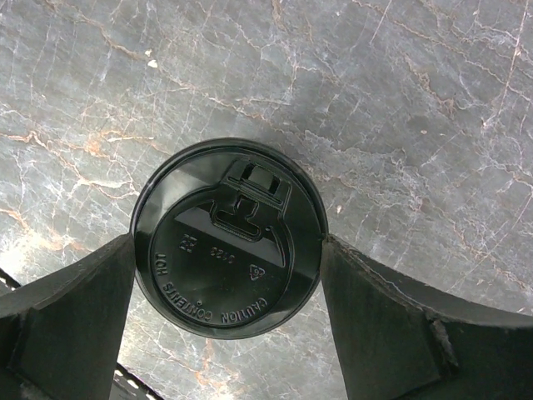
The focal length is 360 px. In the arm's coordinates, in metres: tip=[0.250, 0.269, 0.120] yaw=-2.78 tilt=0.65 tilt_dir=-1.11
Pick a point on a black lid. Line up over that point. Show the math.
Black lid: pixel (228, 228)
Where the gripper would land: (226, 241)
Gap right in the picture ~ 0.001 m
Gap up in the picture ~ 0.005 m
Picture right, in the arm's axes = (cos(yaw), sin(yaw)) = (cos(-2.78), sin(-2.78)) = (-0.935, -0.354)
Picture up, in the arm's axes = (-sin(yaw), cos(yaw)) = (0.354, -0.935)
Move = gap right * picture right + gap up * picture up = 0.001 * (-0.935, -0.354) + 0.005 * (0.354, -0.935) = (0.001, -0.005) m
Target = tip + move = (0.250, 0.269) + (0.001, -0.005) = (0.251, 0.264) m
Distance to move = sqrt(0.001**2 + (-0.005)**2) = 0.005 m
Lined up before moving (within 0.02 m)? 0.005 < 0.02, so yes
